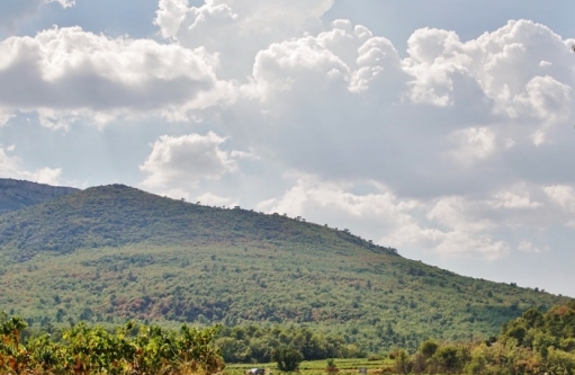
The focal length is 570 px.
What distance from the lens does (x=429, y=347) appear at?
6490 cm

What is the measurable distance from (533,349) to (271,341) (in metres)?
32.3

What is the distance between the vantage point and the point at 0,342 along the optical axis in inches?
465

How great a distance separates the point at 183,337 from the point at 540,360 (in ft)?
184

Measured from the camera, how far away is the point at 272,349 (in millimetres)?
68453

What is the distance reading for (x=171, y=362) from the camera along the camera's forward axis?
1177 centimetres

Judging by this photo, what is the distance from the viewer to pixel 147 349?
12.6 metres

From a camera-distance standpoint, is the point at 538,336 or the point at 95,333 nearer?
the point at 95,333

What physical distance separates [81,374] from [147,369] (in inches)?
64.6

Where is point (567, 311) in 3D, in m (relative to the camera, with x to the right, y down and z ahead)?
(36.28, 16.03, 72.60)

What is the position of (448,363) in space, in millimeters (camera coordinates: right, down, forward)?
(17358, 18938, 60684)

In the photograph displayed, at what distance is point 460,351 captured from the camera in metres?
62.4

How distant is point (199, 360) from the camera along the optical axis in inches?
480

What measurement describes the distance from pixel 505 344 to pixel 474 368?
47.1 feet

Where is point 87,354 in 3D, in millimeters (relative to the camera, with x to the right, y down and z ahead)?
(-4521, 3769, 12987)

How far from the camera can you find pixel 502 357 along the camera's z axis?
61434 millimetres

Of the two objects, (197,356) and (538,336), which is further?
(538,336)

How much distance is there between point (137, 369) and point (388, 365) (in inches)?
2183

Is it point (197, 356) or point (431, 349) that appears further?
point (431, 349)

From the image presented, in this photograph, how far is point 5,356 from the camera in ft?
37.6

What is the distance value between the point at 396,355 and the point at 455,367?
27.4 ft
